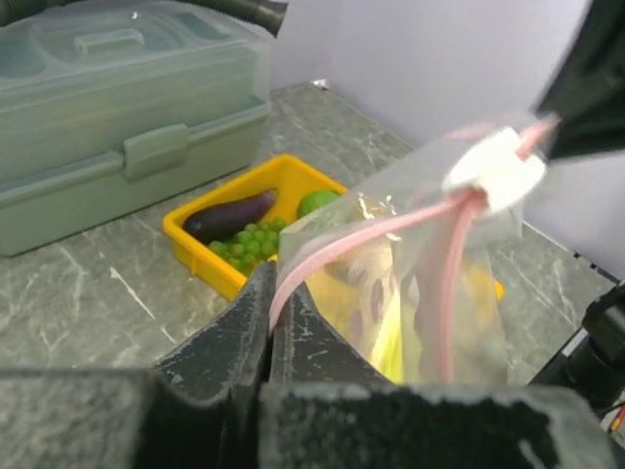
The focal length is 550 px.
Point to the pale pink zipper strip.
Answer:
(364, 235)

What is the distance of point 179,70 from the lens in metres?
0.686

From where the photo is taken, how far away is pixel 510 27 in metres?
0.882

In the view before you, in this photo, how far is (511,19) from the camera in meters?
0.875

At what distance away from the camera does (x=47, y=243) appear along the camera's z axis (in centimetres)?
68.5

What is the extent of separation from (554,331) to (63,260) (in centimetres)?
64.4

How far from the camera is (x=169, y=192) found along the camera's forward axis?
78.2cm

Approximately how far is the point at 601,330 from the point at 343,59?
2.516ft

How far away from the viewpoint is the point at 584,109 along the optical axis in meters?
0.293

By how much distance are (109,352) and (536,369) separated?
0.508m

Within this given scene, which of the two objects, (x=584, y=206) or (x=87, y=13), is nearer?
(x=87, y=13)

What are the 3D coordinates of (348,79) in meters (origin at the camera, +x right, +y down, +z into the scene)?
(0.076, -0.329, 1.163)

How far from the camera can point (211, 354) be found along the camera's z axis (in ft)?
0.284

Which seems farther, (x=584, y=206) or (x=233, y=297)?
(x=584, y=206)

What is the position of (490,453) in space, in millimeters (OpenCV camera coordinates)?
(10, 12, 32)

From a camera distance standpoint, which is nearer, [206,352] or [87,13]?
[206,352]

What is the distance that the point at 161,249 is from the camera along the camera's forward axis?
0.720 meters

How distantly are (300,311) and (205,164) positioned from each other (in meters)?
0.715
